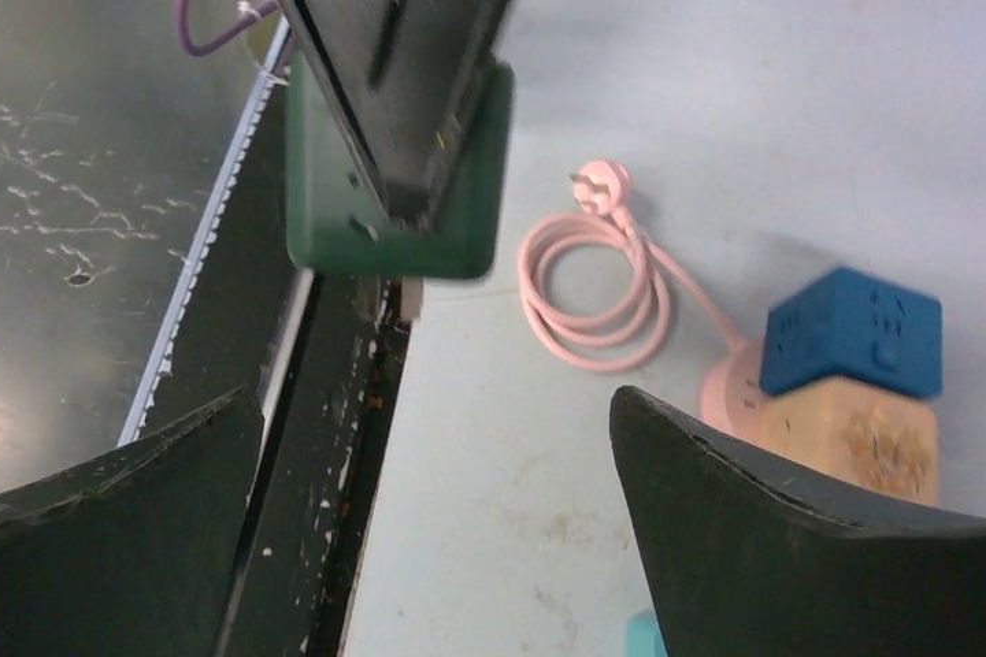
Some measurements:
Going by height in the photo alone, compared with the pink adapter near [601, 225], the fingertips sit lower.
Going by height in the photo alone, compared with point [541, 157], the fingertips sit lower.
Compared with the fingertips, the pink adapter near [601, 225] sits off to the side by 4.4 in right.
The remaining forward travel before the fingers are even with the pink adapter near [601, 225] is 8.6 in.
